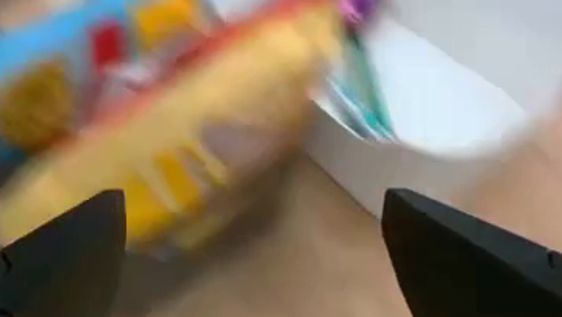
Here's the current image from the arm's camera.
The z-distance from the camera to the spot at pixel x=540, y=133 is 13 in.
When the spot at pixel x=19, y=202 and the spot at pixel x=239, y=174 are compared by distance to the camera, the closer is the spot at pixel x=19, y=202.
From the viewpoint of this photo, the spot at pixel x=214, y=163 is 7 in away.
